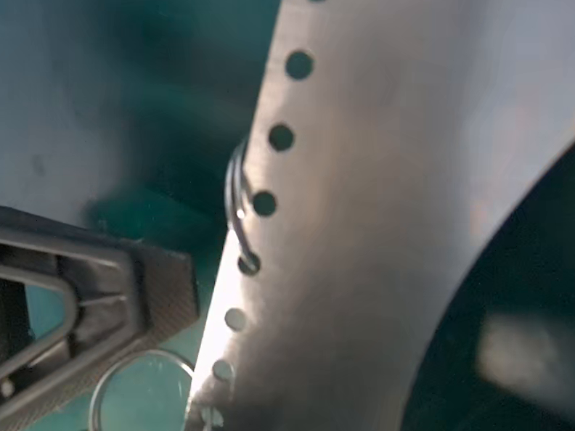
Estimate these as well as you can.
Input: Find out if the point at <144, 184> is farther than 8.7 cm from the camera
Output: yes
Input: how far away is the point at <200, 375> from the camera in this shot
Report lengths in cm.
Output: 9.5 cm
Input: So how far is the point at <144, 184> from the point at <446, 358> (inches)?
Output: 3.4 in
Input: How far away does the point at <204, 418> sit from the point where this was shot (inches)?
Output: 3.8 in
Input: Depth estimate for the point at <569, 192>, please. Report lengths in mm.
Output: 90 mm
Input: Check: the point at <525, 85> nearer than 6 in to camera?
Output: yes
